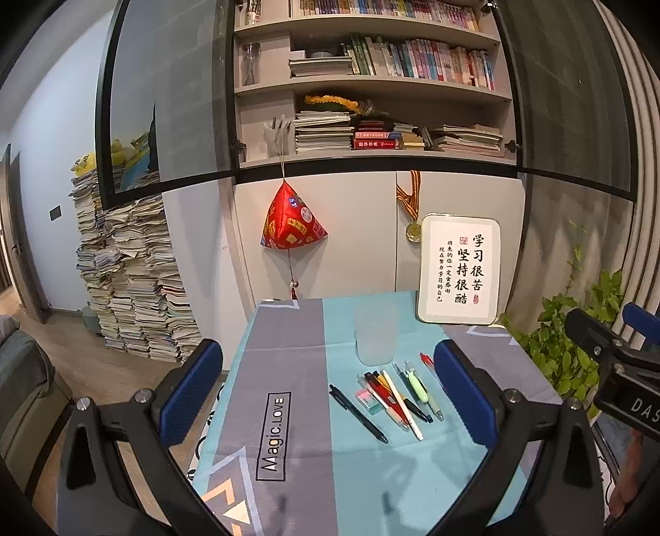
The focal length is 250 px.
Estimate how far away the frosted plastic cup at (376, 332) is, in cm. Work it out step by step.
Actual size ≈ 7.2 cm
Endpoints: (355, 332), (397, 332)
Size in pixels = 397 - 355 = 42 px
Distance from the camera = focal length * actual size / size in pixels = 250 * 7.2 / 42 = 42.9 cm
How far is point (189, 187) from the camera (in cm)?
67.8
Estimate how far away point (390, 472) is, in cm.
23.7
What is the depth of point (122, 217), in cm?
79.7
